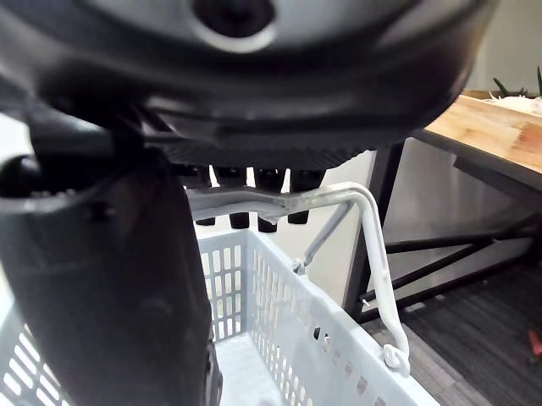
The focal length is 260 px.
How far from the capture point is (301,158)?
7.4cm

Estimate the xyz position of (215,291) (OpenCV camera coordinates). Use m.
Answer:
(-0.089, 0.125, 0.376)

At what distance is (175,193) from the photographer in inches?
2.44

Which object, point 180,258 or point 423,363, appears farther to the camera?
point 423,363

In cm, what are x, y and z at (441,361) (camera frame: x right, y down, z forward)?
(55.4, 51.9, 85.3)

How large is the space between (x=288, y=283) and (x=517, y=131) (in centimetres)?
43.9

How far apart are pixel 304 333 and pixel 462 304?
1.12m

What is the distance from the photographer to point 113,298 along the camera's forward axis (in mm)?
53

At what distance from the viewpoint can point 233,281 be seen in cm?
38.1

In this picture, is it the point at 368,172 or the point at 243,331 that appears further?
the point at 368,172

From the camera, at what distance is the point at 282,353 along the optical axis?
323 millimetres

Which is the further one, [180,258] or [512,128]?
[512,128]

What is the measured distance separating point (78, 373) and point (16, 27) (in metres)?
0.07

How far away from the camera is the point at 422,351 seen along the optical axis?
88.2cm

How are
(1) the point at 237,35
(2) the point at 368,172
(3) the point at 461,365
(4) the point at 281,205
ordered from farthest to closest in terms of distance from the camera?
(3) the point at 461,365, (2) the point at 368,172, (4) the point at 281,205, (1) the point at 237,35

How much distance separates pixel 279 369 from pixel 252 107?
372 millimetres

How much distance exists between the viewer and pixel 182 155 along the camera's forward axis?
0.218 feet

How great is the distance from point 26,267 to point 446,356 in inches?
45.20

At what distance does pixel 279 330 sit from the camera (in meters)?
0.32

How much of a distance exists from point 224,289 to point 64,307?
1.142 feet

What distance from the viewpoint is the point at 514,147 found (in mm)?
428

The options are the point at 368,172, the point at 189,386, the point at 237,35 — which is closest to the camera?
the point at 237,35

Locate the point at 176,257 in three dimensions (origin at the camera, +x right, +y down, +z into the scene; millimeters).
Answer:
(-25, 13, 63)
